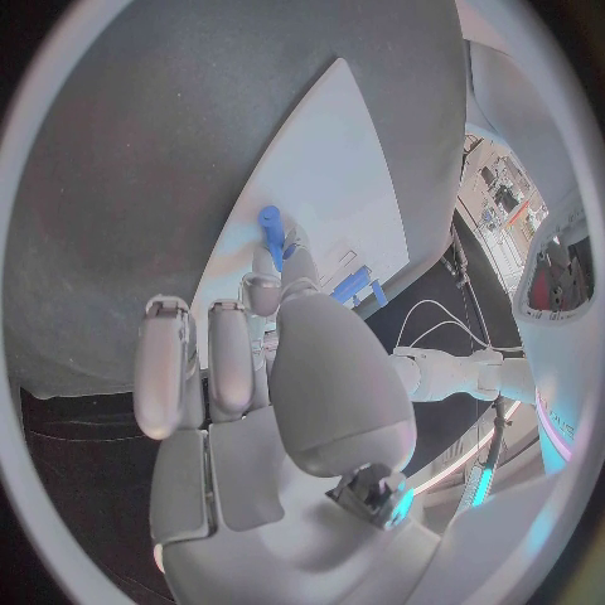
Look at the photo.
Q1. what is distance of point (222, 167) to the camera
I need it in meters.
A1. 0.077

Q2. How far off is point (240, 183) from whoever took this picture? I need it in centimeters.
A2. 9.0

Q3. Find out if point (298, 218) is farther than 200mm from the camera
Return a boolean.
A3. false

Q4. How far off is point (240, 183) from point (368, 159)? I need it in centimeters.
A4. 9.3

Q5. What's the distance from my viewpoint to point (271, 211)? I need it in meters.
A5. 0.103

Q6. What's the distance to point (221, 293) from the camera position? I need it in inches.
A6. 6.0

